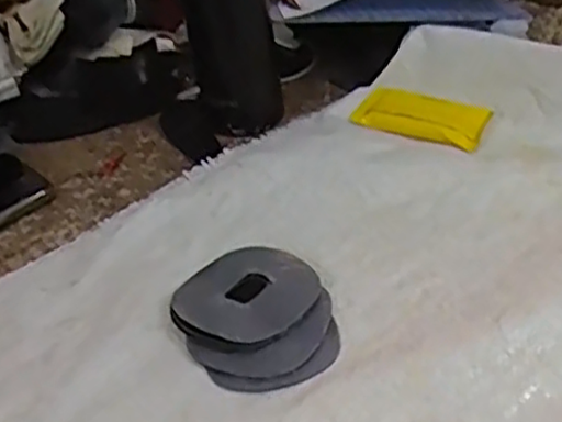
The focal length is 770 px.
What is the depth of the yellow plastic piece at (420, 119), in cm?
58.9
